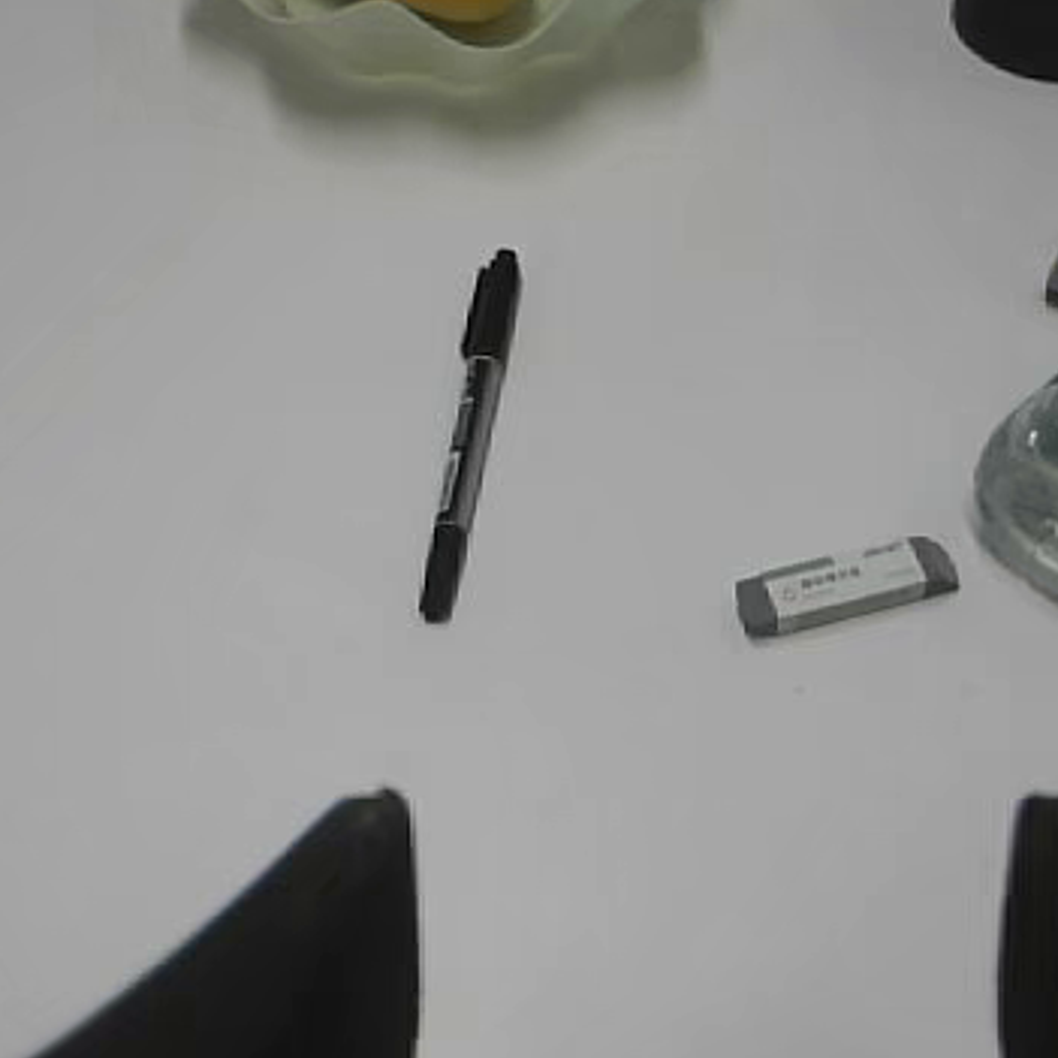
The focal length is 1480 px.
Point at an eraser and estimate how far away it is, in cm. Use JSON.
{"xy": [809, 595], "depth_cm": 41.0}
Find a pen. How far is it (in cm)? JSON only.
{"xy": [495, 299], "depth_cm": 47.1}
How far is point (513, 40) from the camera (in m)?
0.564
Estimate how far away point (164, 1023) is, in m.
0.083
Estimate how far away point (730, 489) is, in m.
0.442
